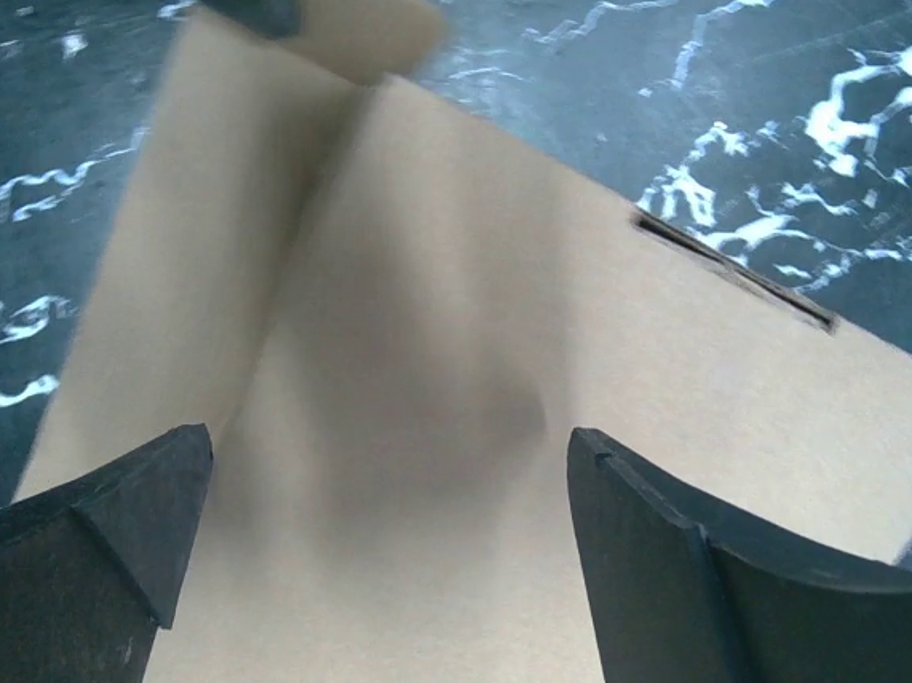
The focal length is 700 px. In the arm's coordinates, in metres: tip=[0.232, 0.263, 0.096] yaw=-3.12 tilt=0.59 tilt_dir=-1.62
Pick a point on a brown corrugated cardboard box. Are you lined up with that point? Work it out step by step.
Brown corrugated cardboard box: at (387, 297)
Going straight down, the gripper lands at: (382, 414)
Error right in the picture: about 0.002 m
Error up in the picture: about 0.028 m
Picture right, in the arm's axes = (cos(yaw), sin(yaw)) = (cos(-3.12), sin(-3.12)) = (-1.000, -0.022)
Picture up, in the arm's axes = (-sin(yaw), cos(yaw)) = (0.022, -1.000)
Move = error right * picture right + error up * picture up = 0.002 * (-1.000, -0.022) + 0.028 * (0.022, -1.000) = (-0.001, -0.028) m
Goal = tip + move = (0.232, 0.263) + (-0.001, -0.028) = (0.231, 0.235) m
Length of the move = sqrt((-0.001)^2 + (-0.028)^2) = 0.028 m
Lined up (within 0.02 m)? 0.028 >= 0.02, so no
